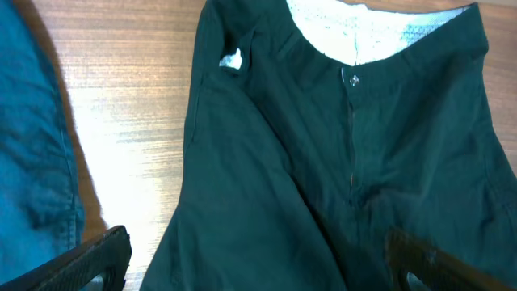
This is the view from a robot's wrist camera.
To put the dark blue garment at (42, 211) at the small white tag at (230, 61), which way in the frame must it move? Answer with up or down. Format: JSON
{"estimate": "up"}
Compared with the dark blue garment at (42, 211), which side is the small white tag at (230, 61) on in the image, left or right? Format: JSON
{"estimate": "right"}
